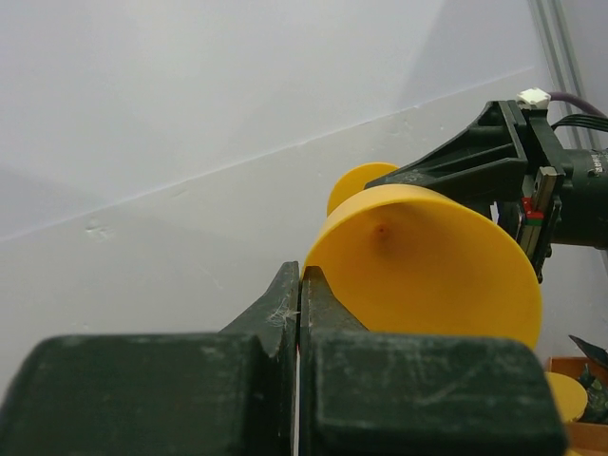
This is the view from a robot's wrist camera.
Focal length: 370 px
Out of point (531, 278) and point (274, 43), the one further from the camera is point (274, 43).
The distance between the lens and point (123, 239) is 527 mm.
As the crow flies, point (291, 219) to point (123, 239) is 246 mm.
